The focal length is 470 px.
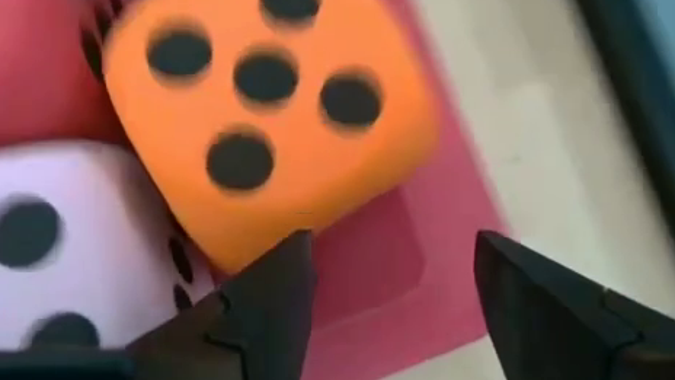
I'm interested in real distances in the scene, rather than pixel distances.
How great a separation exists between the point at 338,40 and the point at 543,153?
12.5 centimetres

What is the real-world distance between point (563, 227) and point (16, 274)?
0.195 metres

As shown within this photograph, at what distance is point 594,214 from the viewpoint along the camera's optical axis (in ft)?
0.670

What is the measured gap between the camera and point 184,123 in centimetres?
12.0

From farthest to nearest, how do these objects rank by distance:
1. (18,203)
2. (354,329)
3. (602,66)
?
(602,66), (354,329), (18,203)

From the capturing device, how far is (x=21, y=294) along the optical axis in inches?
4.46

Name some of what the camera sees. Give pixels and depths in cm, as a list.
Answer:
- pale pink die (10, 246): 11.4 cm
- orange die (262, 85): 12.3 cm

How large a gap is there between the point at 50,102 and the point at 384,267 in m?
0.130

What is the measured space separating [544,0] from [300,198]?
17.3cm

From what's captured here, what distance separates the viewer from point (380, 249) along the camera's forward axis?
19.6 centimetres

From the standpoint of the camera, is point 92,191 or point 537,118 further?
point 537,118

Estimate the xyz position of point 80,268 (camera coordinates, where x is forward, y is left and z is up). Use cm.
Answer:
(11.5, 6.1, -1.9)

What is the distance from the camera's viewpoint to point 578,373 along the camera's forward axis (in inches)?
2.61

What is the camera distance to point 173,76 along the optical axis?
0.122 m

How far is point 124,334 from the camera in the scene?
0.374ft

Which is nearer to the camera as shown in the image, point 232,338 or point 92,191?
point 232,338

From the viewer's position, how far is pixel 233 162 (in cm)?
12.0

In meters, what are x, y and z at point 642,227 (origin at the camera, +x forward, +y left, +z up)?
(0.204, -0.135, -0.017)
